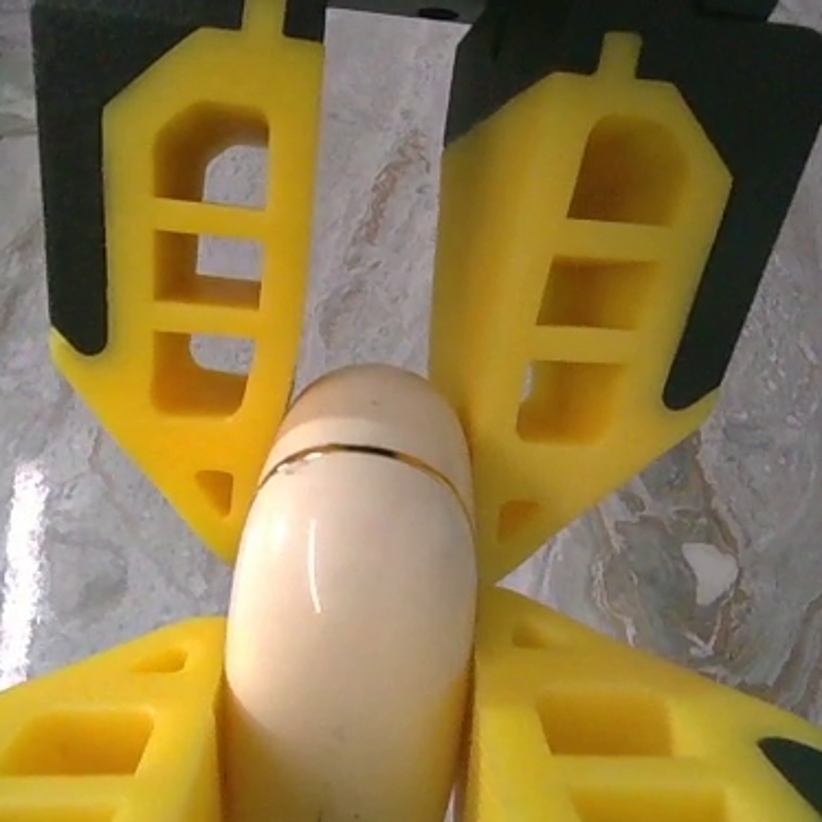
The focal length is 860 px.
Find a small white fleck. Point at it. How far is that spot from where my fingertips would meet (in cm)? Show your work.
Where the fingertips would meet: at (342, 651), depth ~ 9.3 cm
Small white fleck: at (717, 568), depth ~ 29.9 cm
Forward = object depth - fingertip depth = 29.9 - 9.3 = 20.6 cm
Right of the fingertips ~ 13.4 cm
Down from the fingertips ~ 4.9 cm
Straight-line distance = sqrt(forward**2 + right**2 + down**2) = sqrt(20.6**2 + 13.4**2 + 4.9**2) = 25.1 cm
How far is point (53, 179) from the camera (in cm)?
8.1
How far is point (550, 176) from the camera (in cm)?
8.1
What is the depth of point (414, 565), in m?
0.070
